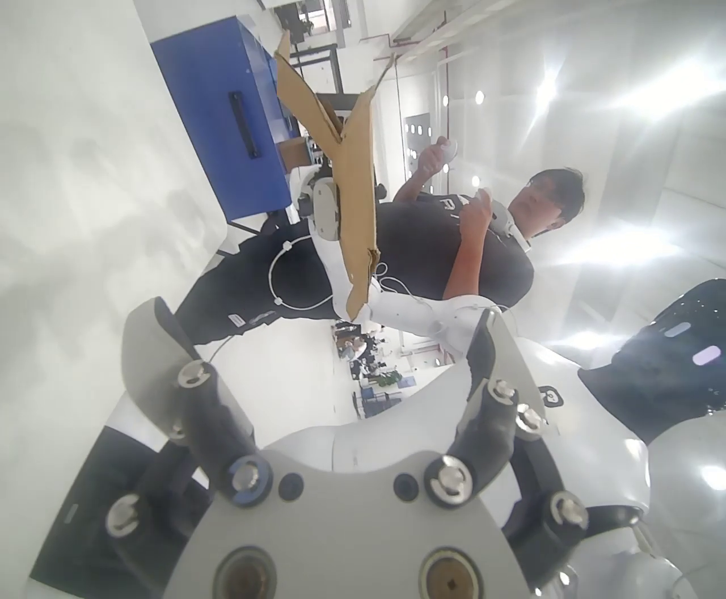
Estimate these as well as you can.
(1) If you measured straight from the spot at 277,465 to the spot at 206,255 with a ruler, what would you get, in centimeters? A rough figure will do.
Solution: 55 cm
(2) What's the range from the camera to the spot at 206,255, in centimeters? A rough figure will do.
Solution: 52 cm
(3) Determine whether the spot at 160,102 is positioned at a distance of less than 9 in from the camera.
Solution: No
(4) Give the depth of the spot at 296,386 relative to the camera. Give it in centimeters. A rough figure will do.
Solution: 317 cm
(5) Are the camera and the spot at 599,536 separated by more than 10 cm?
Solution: Yes
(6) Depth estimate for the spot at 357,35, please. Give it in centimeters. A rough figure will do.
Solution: 599 cm
